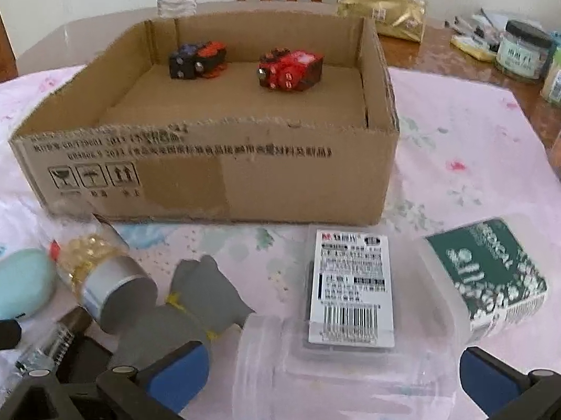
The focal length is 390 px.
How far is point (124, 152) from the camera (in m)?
0.20
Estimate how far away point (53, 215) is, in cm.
23.2
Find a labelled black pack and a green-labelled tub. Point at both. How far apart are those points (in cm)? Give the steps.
Labelled black pack: at (351, 288), depth ≈ 21.7 cm
Green-labelled tub: at (490, 275), depth ≈ 19.2 cm
Offset in the image plane ≈ 7.2 cm
Depth offset = 21.7 - 19.2 = 2.5 cm
Straight-line distance = sqrt(offset in the image plane^2 + depth offset^2) = sqrt(7.2^2 + 2.5^2) = 7.6 cm
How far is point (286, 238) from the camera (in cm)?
24.6
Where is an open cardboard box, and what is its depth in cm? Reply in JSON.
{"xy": [223, 170], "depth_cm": 21.2}
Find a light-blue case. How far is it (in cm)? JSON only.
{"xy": [20, 283], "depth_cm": 17.9}
